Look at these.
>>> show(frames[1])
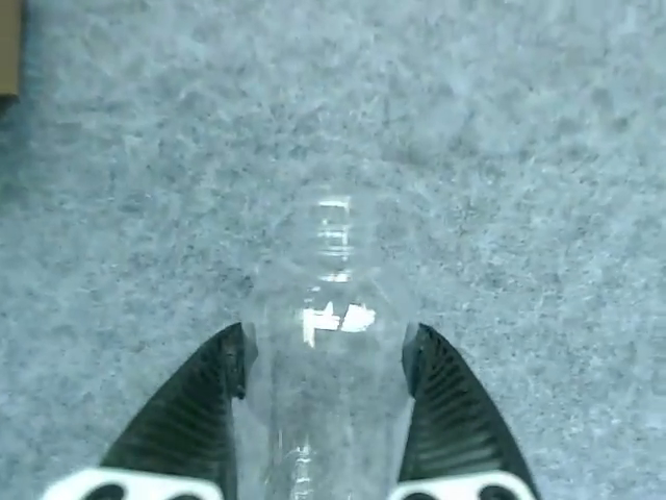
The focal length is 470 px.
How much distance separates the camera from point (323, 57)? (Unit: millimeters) Roughly 136 millimeters.
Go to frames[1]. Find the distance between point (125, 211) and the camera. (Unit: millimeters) Roughly 140 millimeters.
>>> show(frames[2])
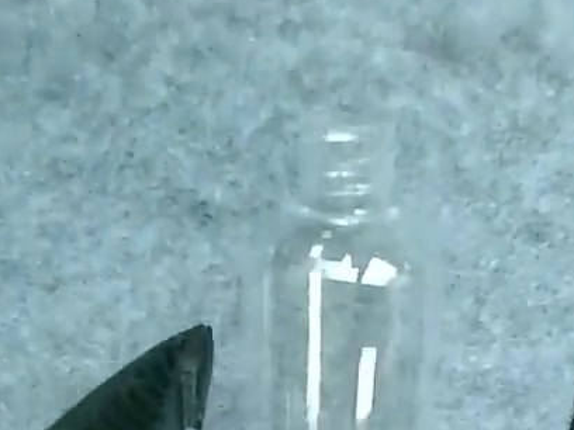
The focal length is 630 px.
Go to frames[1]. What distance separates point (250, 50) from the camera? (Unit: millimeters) Roughly 134 millimeters.
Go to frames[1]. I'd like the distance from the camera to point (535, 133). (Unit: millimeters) Roughly 145 millimeters.
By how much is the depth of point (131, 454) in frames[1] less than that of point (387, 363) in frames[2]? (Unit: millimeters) 83 millimeters.
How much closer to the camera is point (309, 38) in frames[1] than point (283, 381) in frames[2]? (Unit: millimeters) 25 millimeters.
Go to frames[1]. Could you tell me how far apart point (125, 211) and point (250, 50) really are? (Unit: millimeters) Roughly 60 millimeters.
